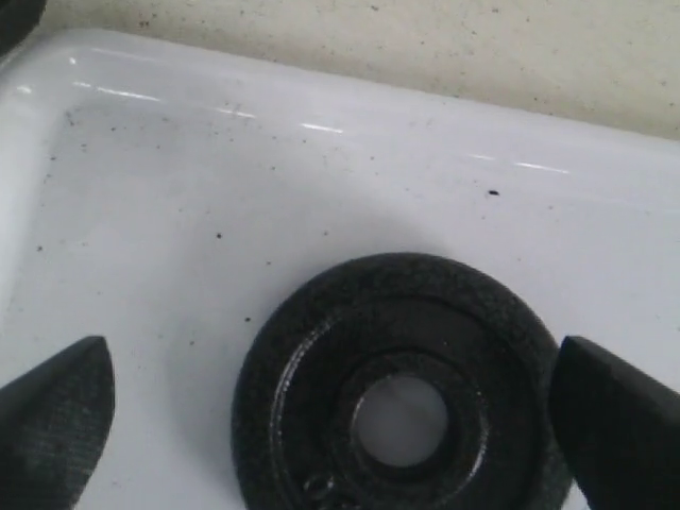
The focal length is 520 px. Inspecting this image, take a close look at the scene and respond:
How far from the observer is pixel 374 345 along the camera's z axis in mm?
143

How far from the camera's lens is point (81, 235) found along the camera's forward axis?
158 mm

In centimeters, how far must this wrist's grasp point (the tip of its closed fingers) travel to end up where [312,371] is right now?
2.3

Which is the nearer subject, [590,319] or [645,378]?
[645,378]

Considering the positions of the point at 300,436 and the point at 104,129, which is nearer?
the point at 300,436

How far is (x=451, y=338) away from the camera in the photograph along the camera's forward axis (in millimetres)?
143

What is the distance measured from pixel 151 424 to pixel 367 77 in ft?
0.398

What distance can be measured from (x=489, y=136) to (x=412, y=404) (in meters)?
0.081

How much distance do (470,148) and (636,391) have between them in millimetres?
85

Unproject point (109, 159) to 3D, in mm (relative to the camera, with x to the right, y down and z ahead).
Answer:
(-70, -22, 161)

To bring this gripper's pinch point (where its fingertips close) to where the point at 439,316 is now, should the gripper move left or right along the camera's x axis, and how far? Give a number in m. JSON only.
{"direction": "right", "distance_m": 0.028}

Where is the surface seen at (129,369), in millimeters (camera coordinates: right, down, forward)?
(-61, 40, 154)

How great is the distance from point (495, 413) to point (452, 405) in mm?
11

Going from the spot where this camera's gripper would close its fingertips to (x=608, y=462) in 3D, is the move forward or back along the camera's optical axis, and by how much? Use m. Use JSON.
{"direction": "back", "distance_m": 0.022}

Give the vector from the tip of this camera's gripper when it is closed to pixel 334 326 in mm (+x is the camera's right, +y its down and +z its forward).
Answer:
(-1, -6, 23)

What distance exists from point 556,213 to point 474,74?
49mm

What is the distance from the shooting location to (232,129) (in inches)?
6.27

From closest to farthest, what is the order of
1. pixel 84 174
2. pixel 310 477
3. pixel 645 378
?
pixel 645 378
pixel 310 477
pixel 84 174

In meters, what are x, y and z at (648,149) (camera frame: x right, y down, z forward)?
(0.089, -0.024, 0.152)

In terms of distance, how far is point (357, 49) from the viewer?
0.535 ft

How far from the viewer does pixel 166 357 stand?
15.4 cm

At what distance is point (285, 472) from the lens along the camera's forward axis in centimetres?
13.8

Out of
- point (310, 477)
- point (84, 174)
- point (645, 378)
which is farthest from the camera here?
point (84, 174)

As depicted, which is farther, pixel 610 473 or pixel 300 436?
pixel 300 436

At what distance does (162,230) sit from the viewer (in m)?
0.158

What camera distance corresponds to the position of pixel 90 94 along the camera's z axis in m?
0.158

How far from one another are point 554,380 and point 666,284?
6.2 centimetres
